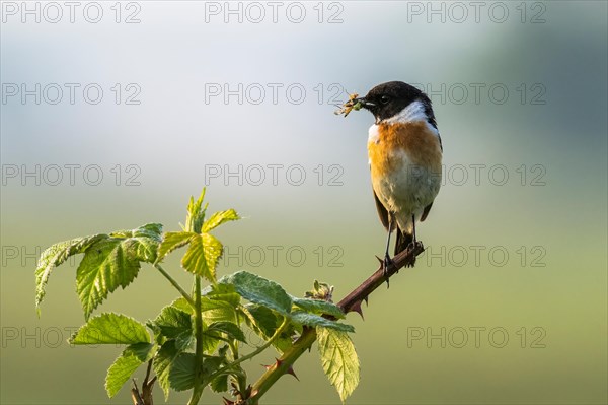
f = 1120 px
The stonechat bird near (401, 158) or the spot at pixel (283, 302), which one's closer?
Pretty sure it's the spot at pixel (283, 302).
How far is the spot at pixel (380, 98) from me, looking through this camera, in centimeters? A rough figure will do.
It's roughly 76 cm from the lens.
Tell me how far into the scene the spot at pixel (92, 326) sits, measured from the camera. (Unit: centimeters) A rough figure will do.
It's about 39 cm away.
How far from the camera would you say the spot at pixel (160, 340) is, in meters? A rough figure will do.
Close to 0.39 m.
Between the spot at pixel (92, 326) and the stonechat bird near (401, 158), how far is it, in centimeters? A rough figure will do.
Close to 40 cm.
